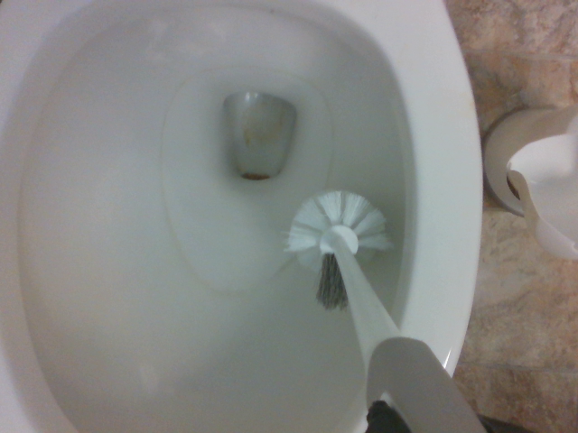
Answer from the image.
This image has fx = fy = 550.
How far away from the viewer does the spot at pixel x=218, y=355 sit?
17.9 in
What distance separates the spot at pixel x=473, y=32 from the camera?
27.8 in
Kindly provide the distance between the spot at pixel x=218, y=355 and the spot at pixel x=41, y=319.
5.4 in
